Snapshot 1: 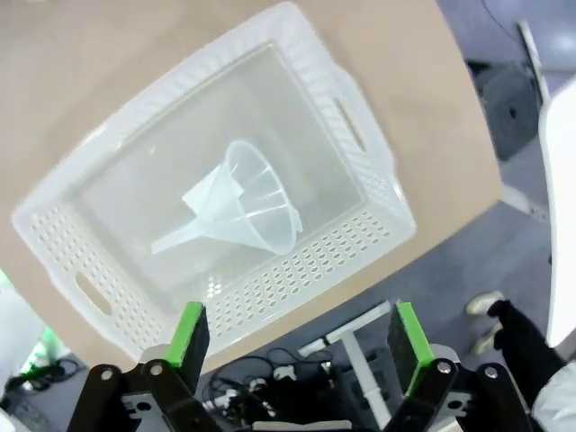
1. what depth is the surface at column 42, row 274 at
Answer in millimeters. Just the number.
300
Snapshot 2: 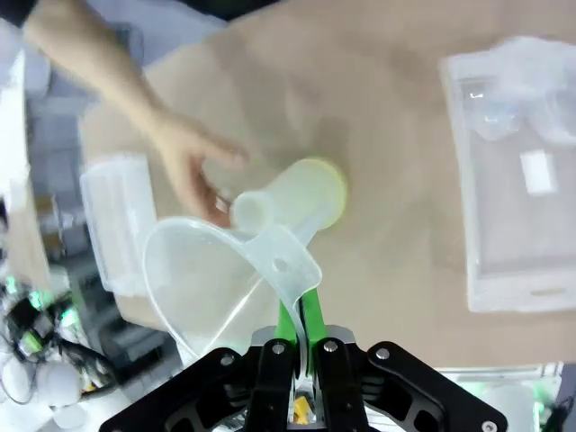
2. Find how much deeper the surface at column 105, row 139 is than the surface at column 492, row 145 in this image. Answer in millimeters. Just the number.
379
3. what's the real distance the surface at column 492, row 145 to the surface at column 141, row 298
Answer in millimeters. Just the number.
827
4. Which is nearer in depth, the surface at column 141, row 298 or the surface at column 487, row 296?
surface at column 487, row 296
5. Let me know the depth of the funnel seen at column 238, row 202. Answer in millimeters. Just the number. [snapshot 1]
314
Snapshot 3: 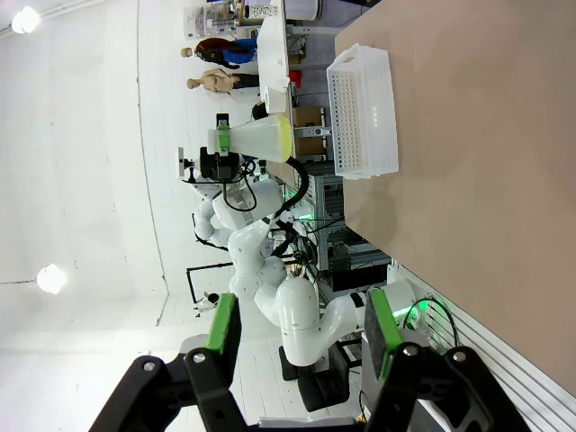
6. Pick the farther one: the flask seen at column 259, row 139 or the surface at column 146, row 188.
surface at column 146, row 188
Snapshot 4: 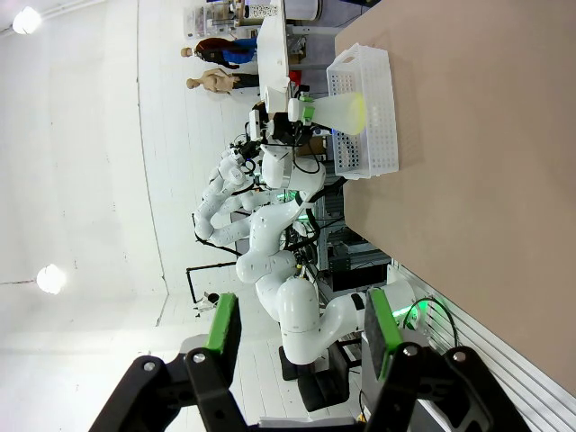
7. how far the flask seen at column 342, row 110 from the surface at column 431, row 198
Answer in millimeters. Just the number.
314
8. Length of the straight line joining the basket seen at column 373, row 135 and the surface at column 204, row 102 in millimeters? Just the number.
4165
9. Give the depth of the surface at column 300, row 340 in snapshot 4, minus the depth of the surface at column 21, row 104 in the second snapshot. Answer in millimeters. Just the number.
-254
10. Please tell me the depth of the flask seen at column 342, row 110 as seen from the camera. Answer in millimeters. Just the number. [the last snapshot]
737
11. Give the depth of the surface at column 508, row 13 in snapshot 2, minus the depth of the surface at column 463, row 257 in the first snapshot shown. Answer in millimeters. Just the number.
-1215
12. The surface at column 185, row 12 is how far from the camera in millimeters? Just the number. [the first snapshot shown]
243
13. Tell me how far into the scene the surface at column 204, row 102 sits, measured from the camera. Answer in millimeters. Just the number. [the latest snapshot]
4301
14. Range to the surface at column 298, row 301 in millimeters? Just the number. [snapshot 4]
858
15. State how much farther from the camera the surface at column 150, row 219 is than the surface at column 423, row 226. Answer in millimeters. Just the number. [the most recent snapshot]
3942
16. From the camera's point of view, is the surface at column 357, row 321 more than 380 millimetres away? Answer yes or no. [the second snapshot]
yes
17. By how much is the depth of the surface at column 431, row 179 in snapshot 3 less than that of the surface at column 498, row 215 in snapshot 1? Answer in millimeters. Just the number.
904
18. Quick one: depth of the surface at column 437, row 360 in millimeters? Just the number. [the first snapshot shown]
90
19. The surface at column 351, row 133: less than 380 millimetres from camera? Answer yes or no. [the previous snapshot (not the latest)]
no
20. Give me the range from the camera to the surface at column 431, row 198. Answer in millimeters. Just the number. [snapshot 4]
559
